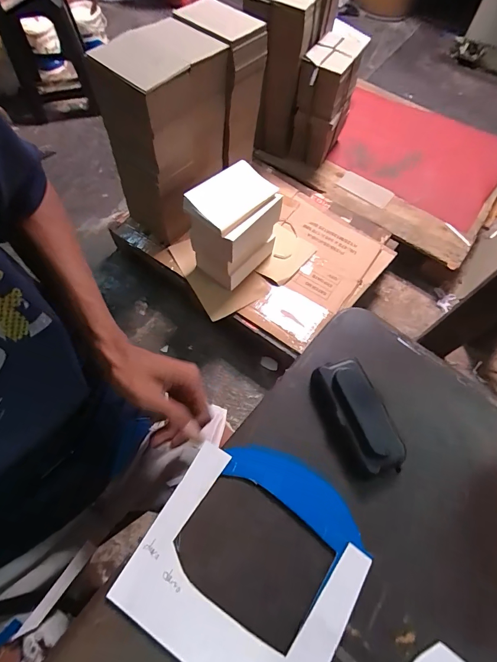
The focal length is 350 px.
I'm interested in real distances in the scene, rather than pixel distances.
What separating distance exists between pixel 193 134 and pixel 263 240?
1.223ft

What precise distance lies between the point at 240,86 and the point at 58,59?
1.336 metres

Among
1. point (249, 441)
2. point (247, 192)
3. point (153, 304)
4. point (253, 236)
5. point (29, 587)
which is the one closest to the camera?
point (249, 441)

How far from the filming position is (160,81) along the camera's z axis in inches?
31.08

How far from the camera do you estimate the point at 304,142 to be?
4.801ft

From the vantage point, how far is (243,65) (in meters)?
0.962

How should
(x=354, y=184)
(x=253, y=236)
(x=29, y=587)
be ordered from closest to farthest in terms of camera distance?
1. (x=29, y=587)
2. (x=253, y=236)
3. (x=354, y=184)

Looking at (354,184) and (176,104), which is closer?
(176,104)

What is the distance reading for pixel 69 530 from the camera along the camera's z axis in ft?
1.364

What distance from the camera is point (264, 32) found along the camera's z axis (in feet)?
2.967

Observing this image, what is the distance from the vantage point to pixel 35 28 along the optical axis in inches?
65.37

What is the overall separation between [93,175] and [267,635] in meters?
1.758

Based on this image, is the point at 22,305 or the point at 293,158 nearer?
the point at 22,305

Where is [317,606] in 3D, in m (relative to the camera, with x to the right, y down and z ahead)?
(0.053, 0.213, 0.267)

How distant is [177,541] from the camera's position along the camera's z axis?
0.282 meters

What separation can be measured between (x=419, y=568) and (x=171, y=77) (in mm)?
992

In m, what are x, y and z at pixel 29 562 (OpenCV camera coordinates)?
(-0.246, 0.260, 0.388)

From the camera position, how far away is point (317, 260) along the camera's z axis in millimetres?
1239

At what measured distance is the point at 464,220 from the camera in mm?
1429

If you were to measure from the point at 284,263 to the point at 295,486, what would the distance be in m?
0.994

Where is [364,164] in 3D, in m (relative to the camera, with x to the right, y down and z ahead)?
(0.508, -0.727, 1.518)

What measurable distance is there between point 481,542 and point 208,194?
3.027 feet

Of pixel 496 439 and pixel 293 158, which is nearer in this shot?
pixel 496 439
